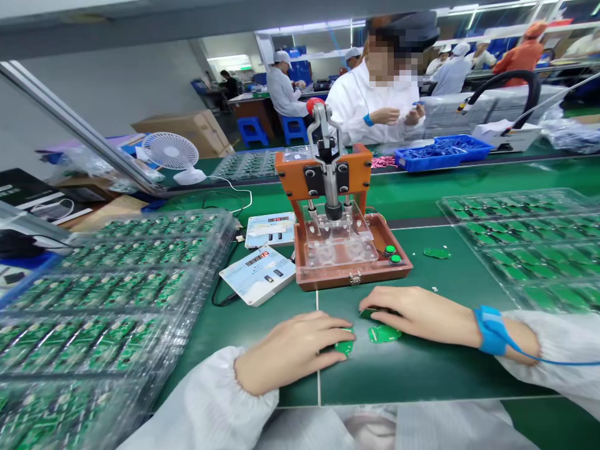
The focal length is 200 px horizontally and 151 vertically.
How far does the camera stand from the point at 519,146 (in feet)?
2.092

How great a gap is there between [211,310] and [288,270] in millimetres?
163

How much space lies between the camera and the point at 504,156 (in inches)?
26.57

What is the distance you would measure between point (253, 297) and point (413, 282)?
0.959 feet

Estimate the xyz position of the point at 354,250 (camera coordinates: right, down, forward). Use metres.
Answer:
(0.096, 0.059, 0.334)

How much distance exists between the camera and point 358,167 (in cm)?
24.6

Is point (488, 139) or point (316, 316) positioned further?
point (488, 139)

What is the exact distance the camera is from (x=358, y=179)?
26.3 cm

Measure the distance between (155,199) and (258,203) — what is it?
484 mm

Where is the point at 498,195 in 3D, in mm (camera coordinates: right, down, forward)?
(527, -104, 453)

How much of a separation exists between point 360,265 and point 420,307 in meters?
0.112

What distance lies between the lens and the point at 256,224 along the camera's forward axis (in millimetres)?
507

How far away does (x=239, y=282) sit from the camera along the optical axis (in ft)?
1.276

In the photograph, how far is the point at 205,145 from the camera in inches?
75.65

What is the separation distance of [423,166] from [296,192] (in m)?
0.579

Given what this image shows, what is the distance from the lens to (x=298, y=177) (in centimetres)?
25.7

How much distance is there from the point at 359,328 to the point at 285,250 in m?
0.236

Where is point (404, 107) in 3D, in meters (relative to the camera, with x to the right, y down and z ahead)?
(0.458, -0.686, 0.800)

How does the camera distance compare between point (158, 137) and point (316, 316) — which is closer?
point (316, 316)

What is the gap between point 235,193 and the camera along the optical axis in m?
0.747
